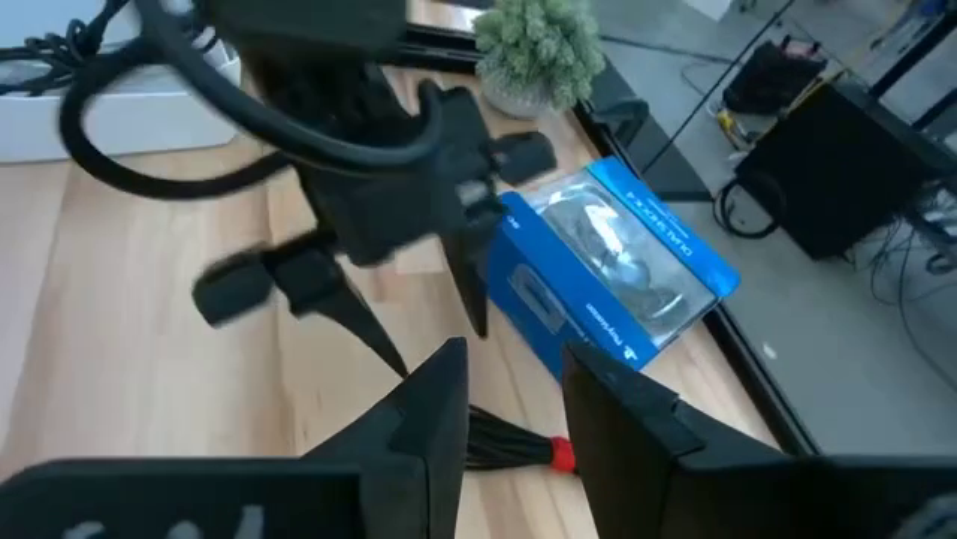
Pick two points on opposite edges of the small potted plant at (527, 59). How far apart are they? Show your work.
Actual span ≈ 13.3 cm
Opposite edges: (482, 59), (603, 59)
Apparent span = 603 − 482 = 121 px
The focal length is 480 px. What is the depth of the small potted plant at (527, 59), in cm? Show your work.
Depth = focal length × actual span ÷ apparent span = 480 × 13.3 ÷ 121 = 52.8 cm
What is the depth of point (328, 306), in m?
0.22
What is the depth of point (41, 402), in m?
0.27
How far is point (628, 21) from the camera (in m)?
3.38
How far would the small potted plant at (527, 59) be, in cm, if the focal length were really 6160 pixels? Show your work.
Depth = focal length × actual span ÷ apparent span = 6160 × 13.3 ÷ 121 = 677.1 cm
